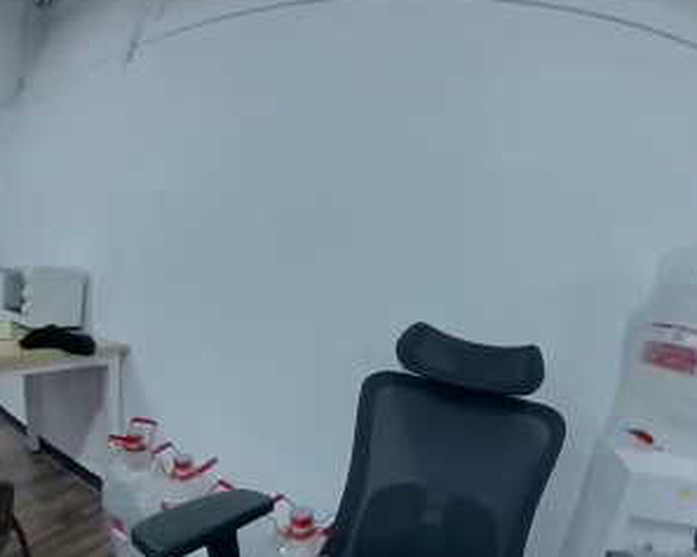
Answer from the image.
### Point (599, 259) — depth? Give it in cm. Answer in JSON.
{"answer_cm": 77.9}

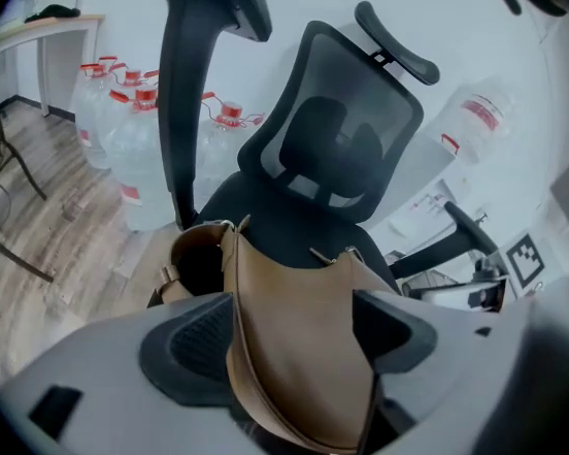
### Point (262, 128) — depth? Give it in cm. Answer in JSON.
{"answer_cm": 34.7}

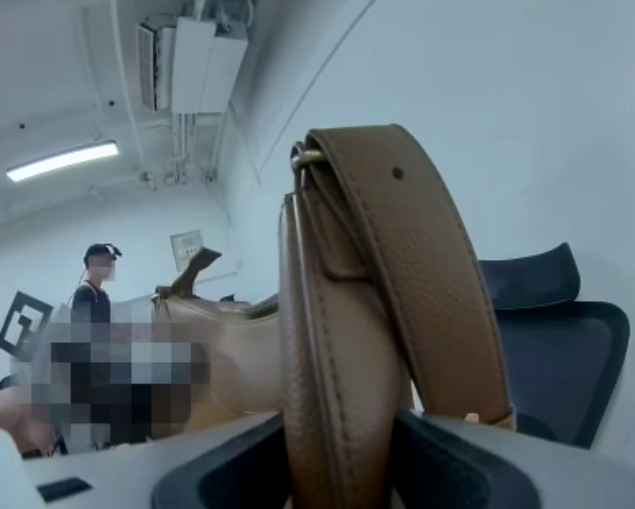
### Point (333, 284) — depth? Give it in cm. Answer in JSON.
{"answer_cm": 9.5}

